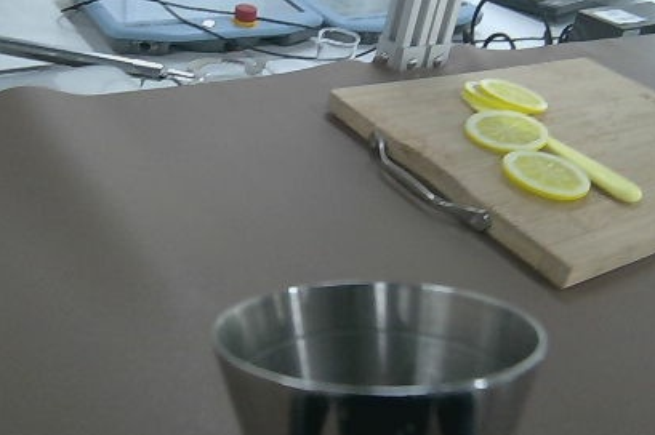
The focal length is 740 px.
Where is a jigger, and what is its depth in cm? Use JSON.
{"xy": [377, 392], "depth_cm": 16.1}
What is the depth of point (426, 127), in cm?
54.6
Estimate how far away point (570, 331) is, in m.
0.396
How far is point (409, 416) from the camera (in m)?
0.162
